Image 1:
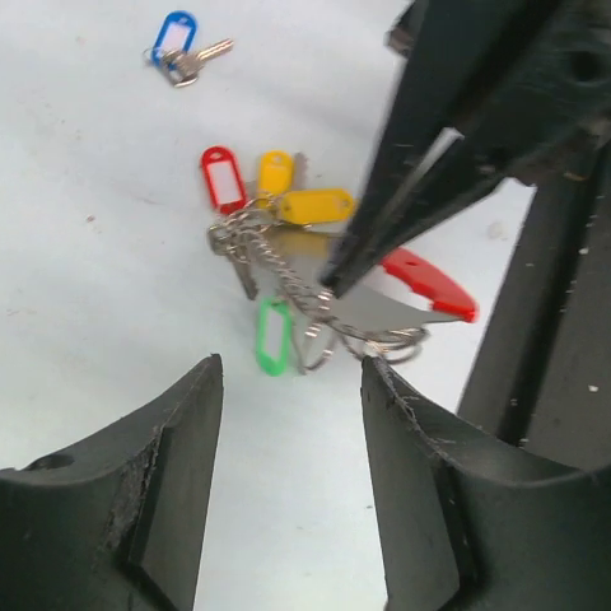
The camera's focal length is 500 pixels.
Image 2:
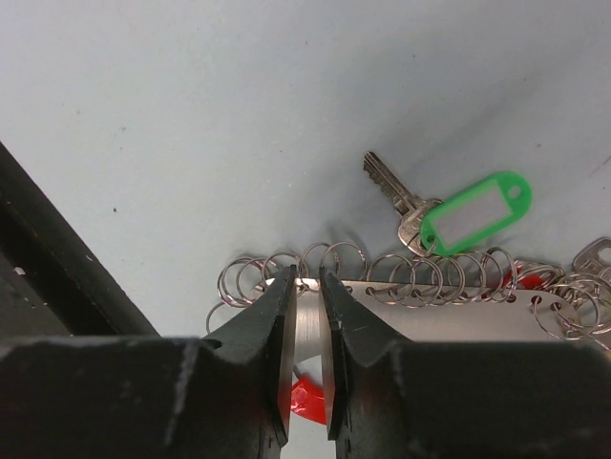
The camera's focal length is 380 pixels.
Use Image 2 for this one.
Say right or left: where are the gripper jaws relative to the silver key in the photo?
Left
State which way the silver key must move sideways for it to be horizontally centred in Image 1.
Right
